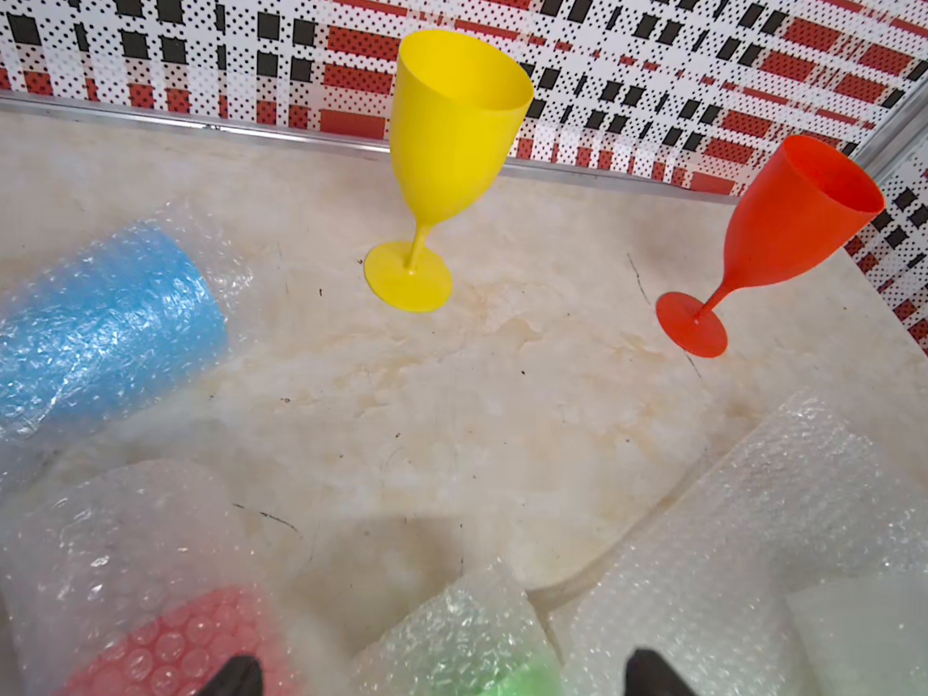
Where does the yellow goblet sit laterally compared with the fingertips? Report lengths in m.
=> 0.010 m to the right
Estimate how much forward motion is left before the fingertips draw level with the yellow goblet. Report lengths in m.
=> 0.289 m
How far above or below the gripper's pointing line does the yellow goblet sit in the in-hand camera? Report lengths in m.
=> 0.048 m up
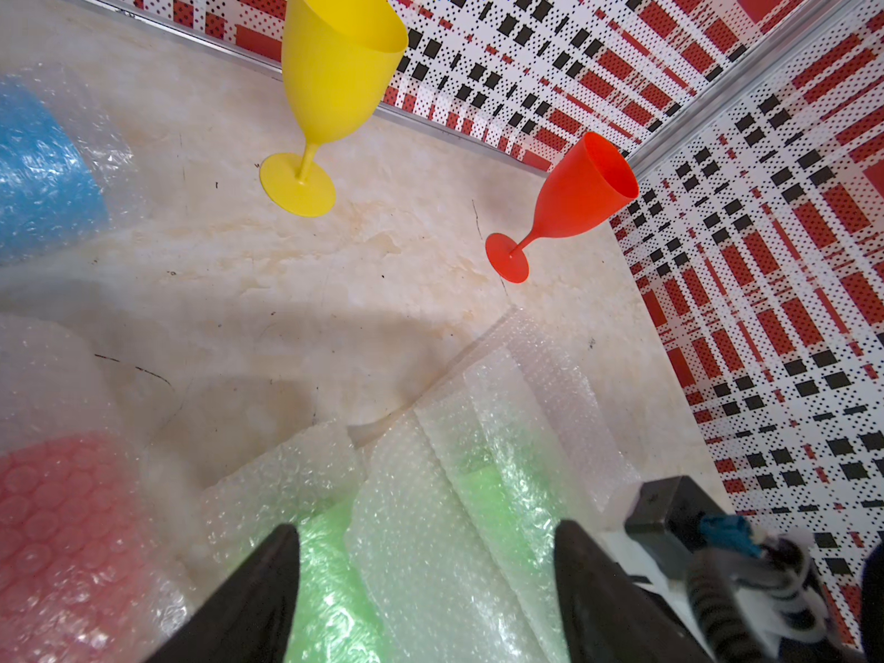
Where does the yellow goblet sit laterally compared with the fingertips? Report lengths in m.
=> 0.050 m to the left
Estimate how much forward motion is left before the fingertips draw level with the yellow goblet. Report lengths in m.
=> 0.234 m
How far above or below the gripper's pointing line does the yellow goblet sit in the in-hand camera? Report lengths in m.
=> 0.137 m up
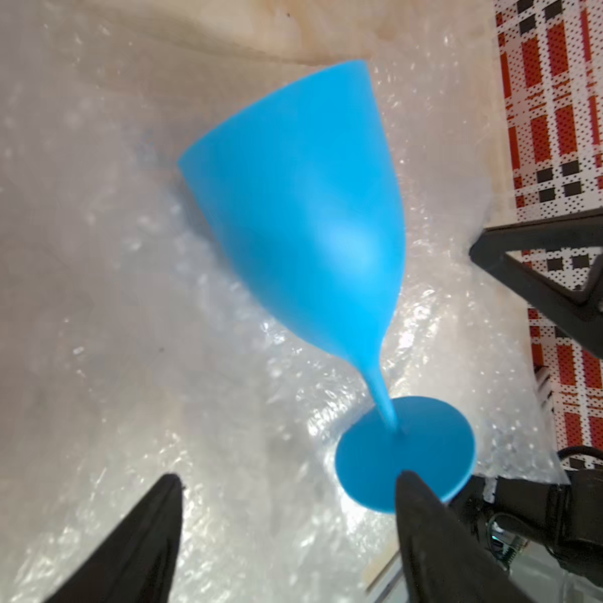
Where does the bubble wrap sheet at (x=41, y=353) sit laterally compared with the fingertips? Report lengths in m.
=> 0.098 m to the left
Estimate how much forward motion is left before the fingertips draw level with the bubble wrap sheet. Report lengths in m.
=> 0.049 m
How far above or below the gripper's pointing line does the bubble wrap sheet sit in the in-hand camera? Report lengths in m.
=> 0.009 m up
